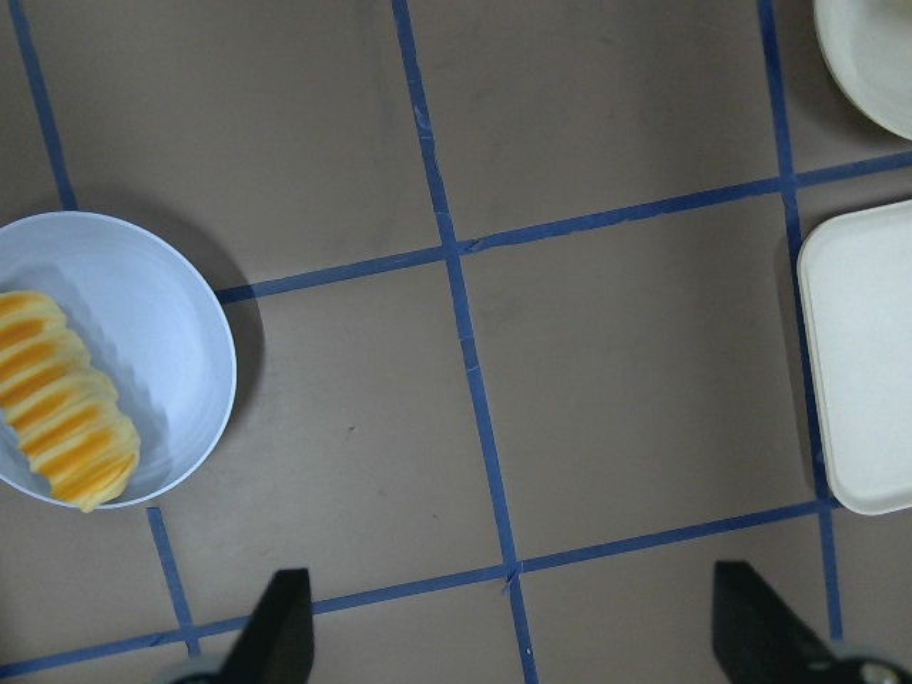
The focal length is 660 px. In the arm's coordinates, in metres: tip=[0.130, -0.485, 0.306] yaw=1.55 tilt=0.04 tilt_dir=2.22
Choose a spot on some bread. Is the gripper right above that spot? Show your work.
Bread: pixel (57, 416)
Where the gripper would land: (464, 384)
Offset right in the picture: about -0.261 m
Offset up in the picture: about -0.006 m
Picture right, in the arm's axes = (cos(yaw), sin(yaw)) = (cos(1.55), sin(1.55)) = (0.021, 1.000)
Picture up, in the arm's axes = (-sin(yaw), cos(yaw)) = (-1.000, 0.021)
Move = offset right * picture right + offset up * picture up = -0.261 * (0.021, 1.000) + (-0.006) * (-1.000, 0.021) = (0.001, -0.261) m
New position = tip + move = (0.130, -0.485) + (0.001, -0.261) = (0.131, -0.746) m
Length of the move = sqrt(0.001^2 + (-0.261)^2) = 0.261 m
Lined up (within 0.02 m)? 0.261 >= 0.02, so no
